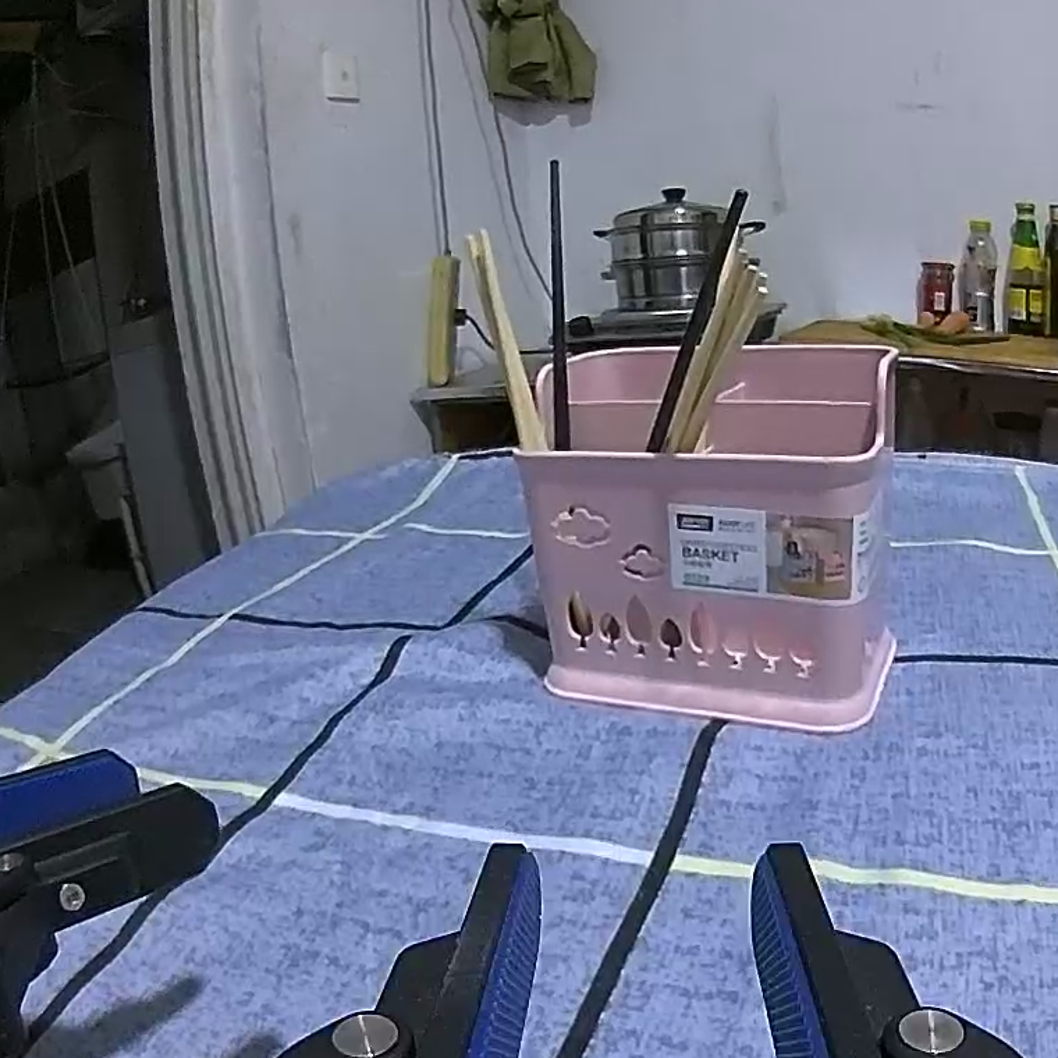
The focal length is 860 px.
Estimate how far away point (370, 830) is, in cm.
30.1
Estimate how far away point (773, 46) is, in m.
1.384
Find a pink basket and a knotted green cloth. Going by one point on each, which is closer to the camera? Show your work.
Pink basket: pixel (717, 579), depth ≈ 33.1 cm
Knotted green cloth: pixel (532, 57), depth ≈ 145.0 cm
Depths: 33.1 < 145.0
Closer to the camera: pink basket
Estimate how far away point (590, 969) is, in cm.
23.5
